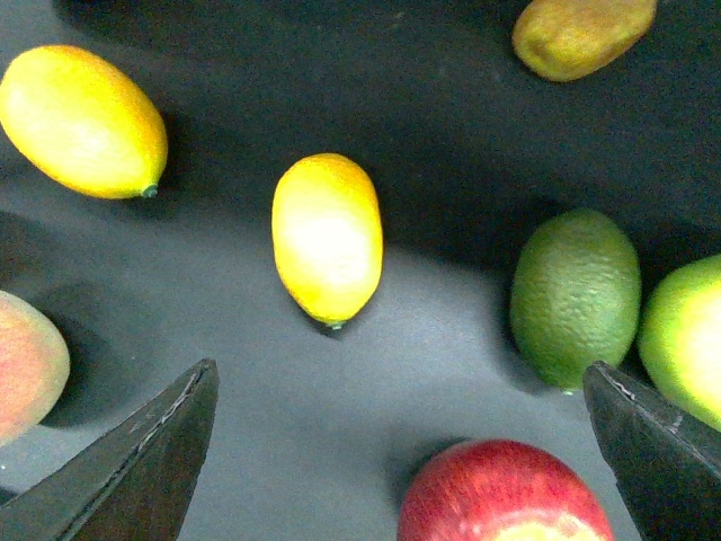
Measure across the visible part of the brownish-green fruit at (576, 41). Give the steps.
True span ≈ 6.4 cm
Endpoints: (512, 41), (637, 41)
Span in pixels = 637 - 512 = 125 px
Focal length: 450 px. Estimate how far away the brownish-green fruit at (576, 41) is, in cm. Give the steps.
Distance from the camera = focal length · true span / span in pixels = 450 · 6.4 / 125 = 23.0 cm
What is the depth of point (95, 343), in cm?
24.2
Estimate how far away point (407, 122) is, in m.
0.267
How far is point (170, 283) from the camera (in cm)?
24.9
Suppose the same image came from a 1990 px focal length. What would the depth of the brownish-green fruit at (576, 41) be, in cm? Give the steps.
Distance from the camera = focal length · true span / span in pixels = 1990 · 6.4 / 125 = 101.9 cm
